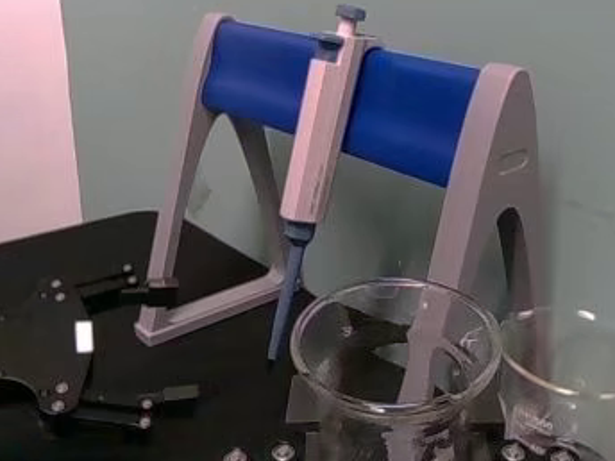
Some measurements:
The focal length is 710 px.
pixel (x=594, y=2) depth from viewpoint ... 40 cm
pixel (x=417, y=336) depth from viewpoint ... 17 cm
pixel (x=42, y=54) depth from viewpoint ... 101 cm
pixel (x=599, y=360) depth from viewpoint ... 43 cm
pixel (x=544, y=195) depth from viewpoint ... 47 cm
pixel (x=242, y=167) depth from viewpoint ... 75 cm
